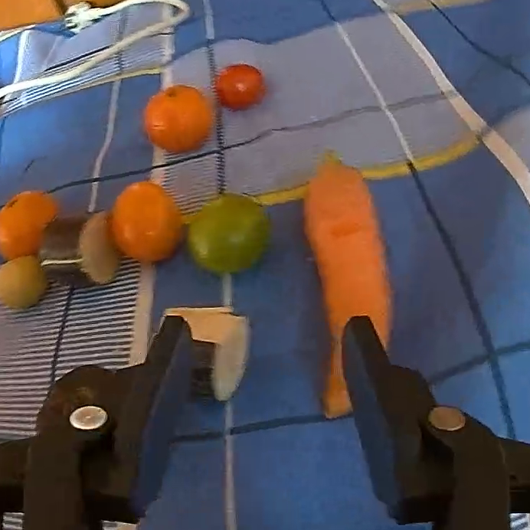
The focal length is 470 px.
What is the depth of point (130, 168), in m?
0.269
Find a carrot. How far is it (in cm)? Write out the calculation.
Location: (345, 250)
Endpoints: (321, 287), (388, 280)
Size in the image = √((388 − 321)² + (287 − 280)²) = 67 px
True size ≈ 2.4 cm
Distance from the camera = focal length × true size / size in the image = 470 × 2.4 / 67 = 16.8 cm
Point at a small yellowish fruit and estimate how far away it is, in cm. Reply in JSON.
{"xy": [20, 281], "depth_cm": 20.2}
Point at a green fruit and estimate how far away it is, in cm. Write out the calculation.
Location: (228, 233)
Endpoints: (191, 257), (266, 213)
Size in the image = √((266 − 191)² + (257 − 213)²) = 87 px
True size ≈ 3.5 cm
Distance from the camera = focal length × true size / size in the image = 470 × 3.5 / 87 = 18.9 cm
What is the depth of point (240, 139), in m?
0.262
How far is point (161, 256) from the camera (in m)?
0.205
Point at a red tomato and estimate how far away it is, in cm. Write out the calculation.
Location: (240, 86)
Endpoints: (214, 92), (265, 81)
Size in the image = √((265 − 214)² + (92 − 81)²) = 52 px
True size ≈ 3.0 cm
Distance from the camera = focal length × true size / size in the image = 470 × 3.0 / 52 = 27.1 cm
